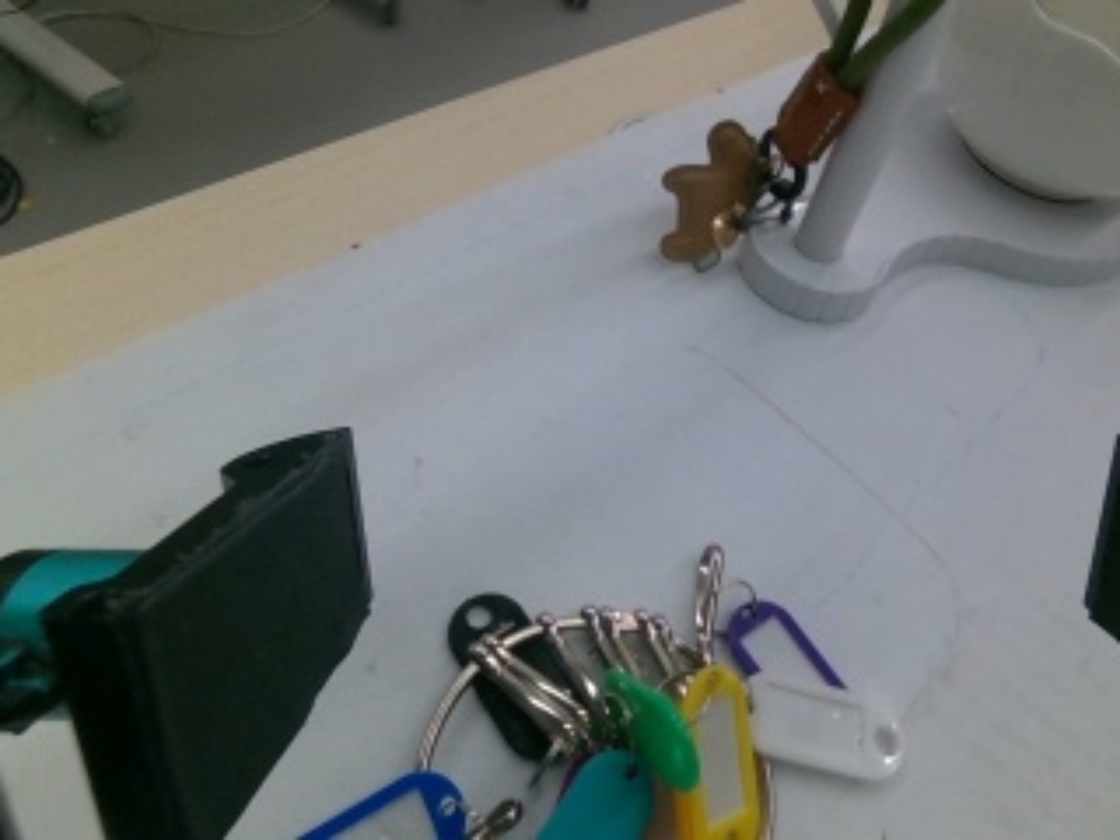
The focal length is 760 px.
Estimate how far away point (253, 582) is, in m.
0.07
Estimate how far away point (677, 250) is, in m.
0.29
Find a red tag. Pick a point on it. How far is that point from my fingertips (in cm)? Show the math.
Where the fingertips would meet: pixel (720, 462), depth ≈ 11.2 cm
Red tag: pixel (817, 110), depth ≈ 25.0 cm
Ahead = object depth - fingertip depth = 25.0 - 11.2 = 13.8 cm
Right of the fingertips ≈ 4.5 cm
Down from the fingertips ≈ -10.8 cm
Distance = √(ahead² + right² + down²) = √(13.8² + 4.5² + (-10.8)²) = 18.1 cm
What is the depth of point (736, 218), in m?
0.29
